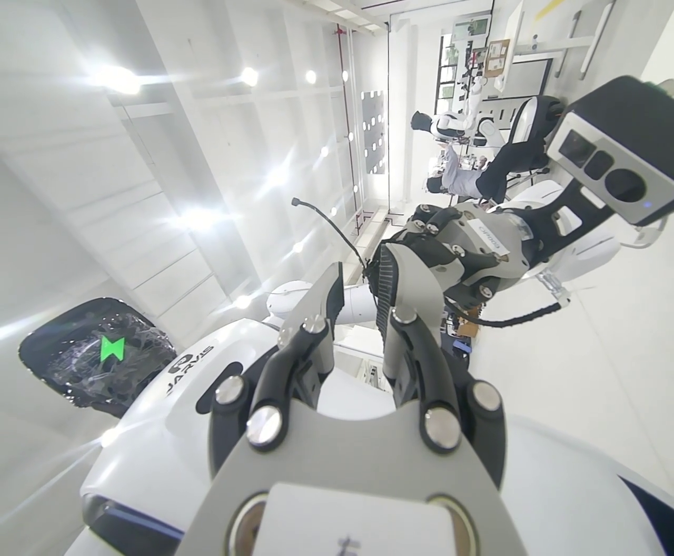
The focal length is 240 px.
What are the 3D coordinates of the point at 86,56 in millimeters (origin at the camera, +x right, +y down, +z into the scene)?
(-3222, -2418, 2751)

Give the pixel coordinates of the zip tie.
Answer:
(326,221)

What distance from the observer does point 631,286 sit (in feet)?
3.947

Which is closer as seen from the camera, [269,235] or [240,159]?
[240,159]

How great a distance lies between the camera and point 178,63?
3.264 metres

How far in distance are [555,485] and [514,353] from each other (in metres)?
2.801

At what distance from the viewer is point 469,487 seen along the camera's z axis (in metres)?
0.048

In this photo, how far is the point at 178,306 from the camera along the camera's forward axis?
13.813 feet

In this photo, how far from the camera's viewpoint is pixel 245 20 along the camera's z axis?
148.32 inches

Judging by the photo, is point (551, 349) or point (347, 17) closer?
point (551, 349)

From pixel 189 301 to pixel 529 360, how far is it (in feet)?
16.964

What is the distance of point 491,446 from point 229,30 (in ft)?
17.920

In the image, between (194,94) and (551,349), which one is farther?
(194,94)

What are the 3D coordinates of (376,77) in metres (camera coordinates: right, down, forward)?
(0.480, -4.616, 5.930)

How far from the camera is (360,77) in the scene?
609.7 cm

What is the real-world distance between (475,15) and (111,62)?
6.132 m

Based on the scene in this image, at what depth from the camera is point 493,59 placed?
219.4cm

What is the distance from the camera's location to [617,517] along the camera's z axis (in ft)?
0.678
